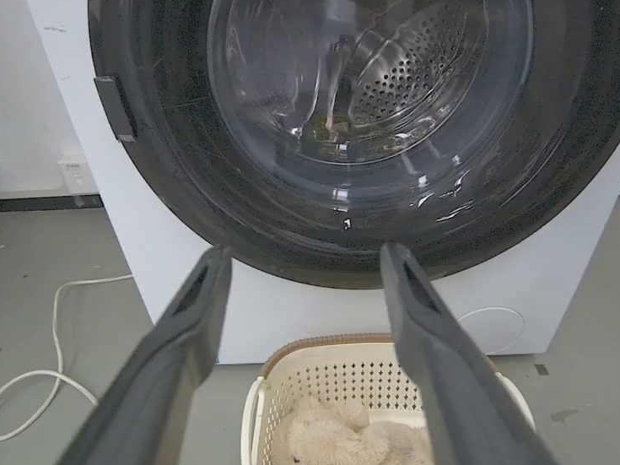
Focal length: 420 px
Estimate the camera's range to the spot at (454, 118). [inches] 18.1 in
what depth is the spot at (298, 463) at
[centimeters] 46.5 cm
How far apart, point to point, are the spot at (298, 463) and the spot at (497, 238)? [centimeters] 33.9 cm
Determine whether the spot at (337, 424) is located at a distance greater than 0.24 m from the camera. Yes
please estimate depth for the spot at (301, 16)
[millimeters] 400 mm
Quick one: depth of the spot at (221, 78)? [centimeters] 41.7 cm
